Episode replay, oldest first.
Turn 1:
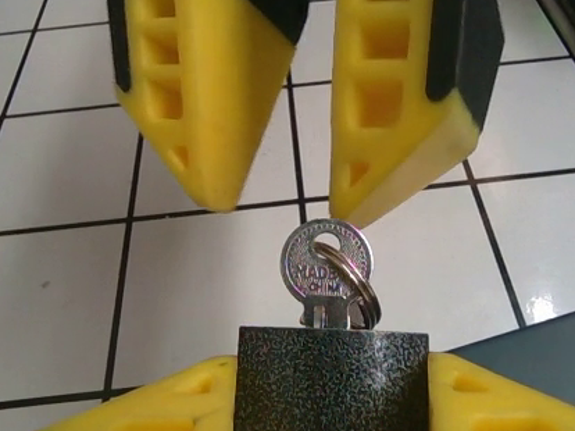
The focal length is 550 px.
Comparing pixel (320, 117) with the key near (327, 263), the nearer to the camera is the key near (327, 263).
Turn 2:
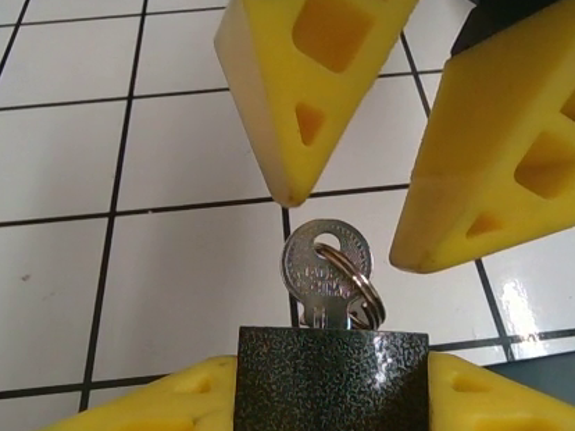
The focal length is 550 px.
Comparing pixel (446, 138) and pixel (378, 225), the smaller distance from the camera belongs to pixel (446, 138).
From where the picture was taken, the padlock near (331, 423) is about 8 cm away.
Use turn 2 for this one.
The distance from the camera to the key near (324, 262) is 10 cm.
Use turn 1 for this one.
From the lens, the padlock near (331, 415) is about 8 cm away.
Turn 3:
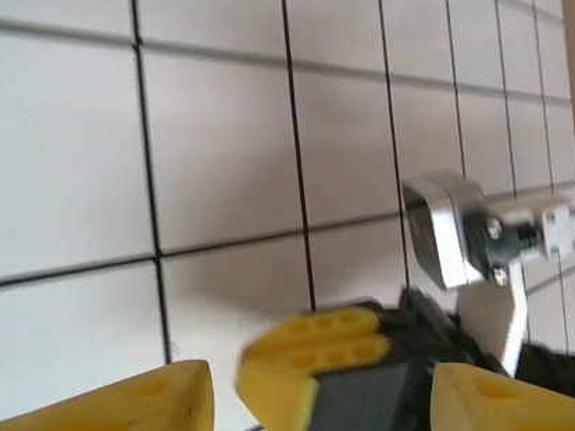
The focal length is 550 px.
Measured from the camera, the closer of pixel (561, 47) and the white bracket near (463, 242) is the white bracket near (463, 242).
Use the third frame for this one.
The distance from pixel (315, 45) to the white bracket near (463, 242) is 19 cm.
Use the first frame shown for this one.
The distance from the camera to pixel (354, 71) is 11 cm.
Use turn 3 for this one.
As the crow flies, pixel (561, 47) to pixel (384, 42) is 38 cm.
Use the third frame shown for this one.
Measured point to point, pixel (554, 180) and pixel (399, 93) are 31 cm apart.
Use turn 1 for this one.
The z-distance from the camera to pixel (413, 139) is 11 cm.
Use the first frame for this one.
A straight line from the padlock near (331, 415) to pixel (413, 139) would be 5 cm long.
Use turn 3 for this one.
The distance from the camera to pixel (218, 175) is 29 cm.
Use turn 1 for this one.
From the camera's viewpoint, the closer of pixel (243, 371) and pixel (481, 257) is pixel (243, 371).
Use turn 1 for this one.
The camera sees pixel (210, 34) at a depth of 13 cm.
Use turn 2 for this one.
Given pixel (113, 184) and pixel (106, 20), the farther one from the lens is pixel (106, 20).
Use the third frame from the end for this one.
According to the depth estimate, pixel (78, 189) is 34 cm from the camera.
